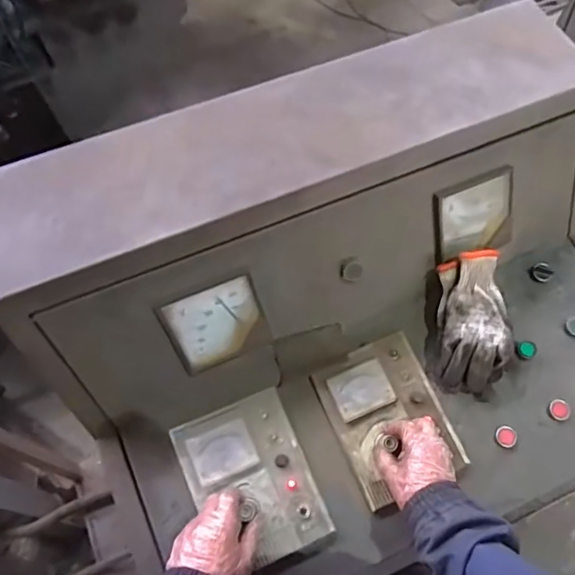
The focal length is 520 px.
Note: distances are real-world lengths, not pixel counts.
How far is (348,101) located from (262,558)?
57.3cm

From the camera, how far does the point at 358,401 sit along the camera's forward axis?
684 millimetres

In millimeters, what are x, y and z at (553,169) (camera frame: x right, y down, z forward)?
(389, -172, 739)

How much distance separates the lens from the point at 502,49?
72.2 cm

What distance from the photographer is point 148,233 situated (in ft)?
1.872

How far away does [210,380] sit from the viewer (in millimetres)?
692

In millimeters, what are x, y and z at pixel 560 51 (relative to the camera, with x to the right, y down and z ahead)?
(382, -329, 720)

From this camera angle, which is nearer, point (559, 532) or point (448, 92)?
point (448, 92)

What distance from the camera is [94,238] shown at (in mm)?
570

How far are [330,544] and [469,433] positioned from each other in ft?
0.820

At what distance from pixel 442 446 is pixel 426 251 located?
0.890 feet

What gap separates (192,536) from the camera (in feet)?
1.823

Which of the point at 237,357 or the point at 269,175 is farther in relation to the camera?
the point at 237,357

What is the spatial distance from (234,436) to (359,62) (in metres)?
0.509

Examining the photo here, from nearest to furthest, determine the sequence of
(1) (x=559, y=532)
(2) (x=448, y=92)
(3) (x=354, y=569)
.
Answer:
(3) (x=354, y=569) < (2) (x=448, y=92) < (1) (x=559, y=532)

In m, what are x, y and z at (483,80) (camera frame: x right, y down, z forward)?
(0.262, -0.274, 0.696)

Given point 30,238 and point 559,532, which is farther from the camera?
point 559,532

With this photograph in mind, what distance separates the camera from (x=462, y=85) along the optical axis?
689 millimetres

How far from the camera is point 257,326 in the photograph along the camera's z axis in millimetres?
678

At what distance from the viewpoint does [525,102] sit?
656 millimetres

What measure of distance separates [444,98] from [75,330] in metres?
0.527

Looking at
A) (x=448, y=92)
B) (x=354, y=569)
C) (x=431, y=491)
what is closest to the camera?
(x=431, y=491)

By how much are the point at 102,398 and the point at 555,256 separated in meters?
0.697
